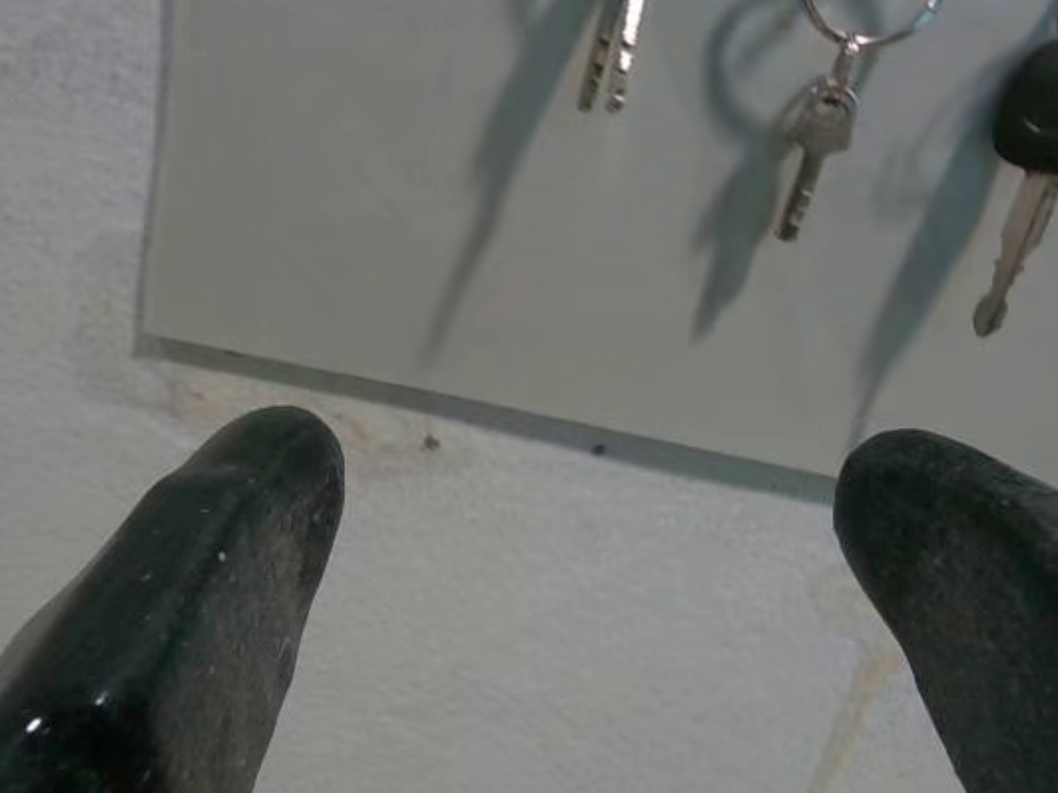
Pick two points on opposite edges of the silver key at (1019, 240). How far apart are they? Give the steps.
Actual span ≈ 4.9 cm
Endpoints: (983, 335), (1046, 173)
Span in the image = √((1046 - 983)² + (335 - 173)²) = 174 px
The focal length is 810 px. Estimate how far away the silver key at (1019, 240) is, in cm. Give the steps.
Distance = focal length × actual span / span in the image = 810 × 4.9 / 174 = 22.8 cm
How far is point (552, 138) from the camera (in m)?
0.223
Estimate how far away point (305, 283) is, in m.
0.238
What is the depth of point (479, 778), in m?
0.314
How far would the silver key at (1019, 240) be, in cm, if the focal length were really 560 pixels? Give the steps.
Distance = focal length × actual span / span in the image = 560 × 4.9 / 174 = 15.8 cm
